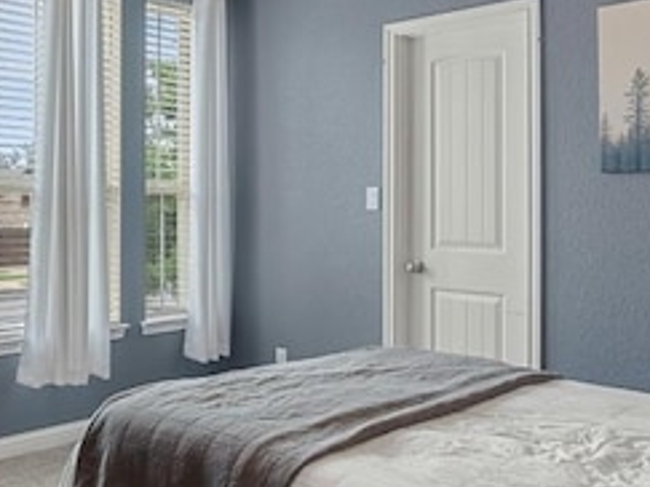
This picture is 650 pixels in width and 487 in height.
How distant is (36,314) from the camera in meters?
3.83

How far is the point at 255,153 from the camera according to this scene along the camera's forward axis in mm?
4894

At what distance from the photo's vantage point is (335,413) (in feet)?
7.21

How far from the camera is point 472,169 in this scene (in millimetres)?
4216

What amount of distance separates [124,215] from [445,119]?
170 cm

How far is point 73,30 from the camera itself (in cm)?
388

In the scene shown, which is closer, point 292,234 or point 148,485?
point 148,485

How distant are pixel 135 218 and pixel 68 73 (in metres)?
0.95

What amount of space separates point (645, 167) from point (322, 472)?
2.30 m

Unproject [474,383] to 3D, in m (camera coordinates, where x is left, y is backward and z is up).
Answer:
(-0.41, -2.66, -0.41)

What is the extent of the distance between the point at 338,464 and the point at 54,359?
92.8 inches

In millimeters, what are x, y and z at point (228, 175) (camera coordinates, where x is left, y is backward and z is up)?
(570, -4877, 398)

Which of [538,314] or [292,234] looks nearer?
[538,314]

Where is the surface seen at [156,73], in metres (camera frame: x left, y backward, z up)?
(0.94, -4.57, 0.95)

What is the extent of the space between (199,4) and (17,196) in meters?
1.58

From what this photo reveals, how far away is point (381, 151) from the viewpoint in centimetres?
440

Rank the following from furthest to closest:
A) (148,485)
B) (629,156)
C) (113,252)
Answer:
1. (113,252)
2. (629,156)
3. (148,485)

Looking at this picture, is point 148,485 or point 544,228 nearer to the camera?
point 148,485

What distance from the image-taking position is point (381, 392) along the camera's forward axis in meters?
2.47

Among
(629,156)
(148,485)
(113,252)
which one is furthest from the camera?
(113,252)

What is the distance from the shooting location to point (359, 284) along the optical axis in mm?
4498

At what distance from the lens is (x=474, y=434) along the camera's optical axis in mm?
2197

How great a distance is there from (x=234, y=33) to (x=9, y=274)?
79.1 inches
